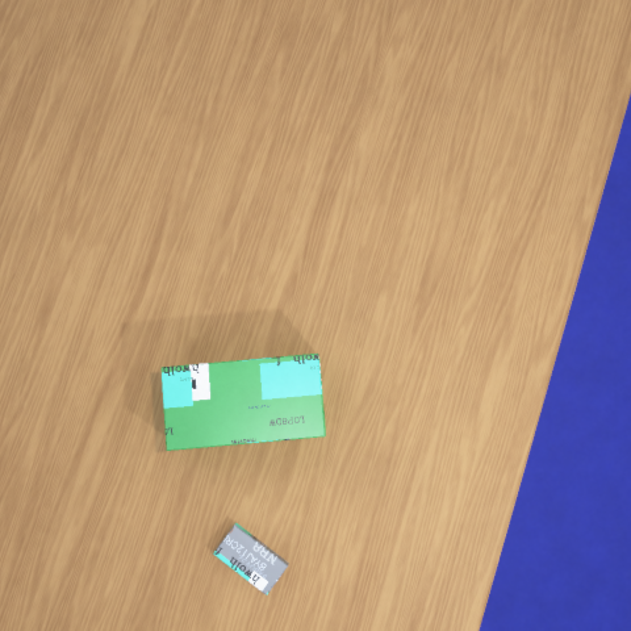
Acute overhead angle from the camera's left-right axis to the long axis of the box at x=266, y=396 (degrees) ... 5
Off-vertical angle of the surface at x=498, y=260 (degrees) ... 90
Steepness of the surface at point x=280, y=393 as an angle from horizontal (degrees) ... 0
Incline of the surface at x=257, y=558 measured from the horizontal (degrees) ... 0
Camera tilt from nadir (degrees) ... 7
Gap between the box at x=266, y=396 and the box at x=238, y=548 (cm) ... 6.1
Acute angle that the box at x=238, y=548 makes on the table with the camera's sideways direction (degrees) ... 37
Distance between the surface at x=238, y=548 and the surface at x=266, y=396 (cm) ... 12.3
